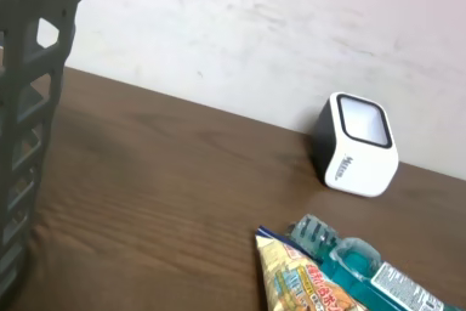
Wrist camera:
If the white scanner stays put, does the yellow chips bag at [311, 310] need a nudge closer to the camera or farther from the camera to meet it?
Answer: farther
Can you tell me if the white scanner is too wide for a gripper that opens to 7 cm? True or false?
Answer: true
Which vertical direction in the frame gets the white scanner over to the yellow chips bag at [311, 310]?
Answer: down
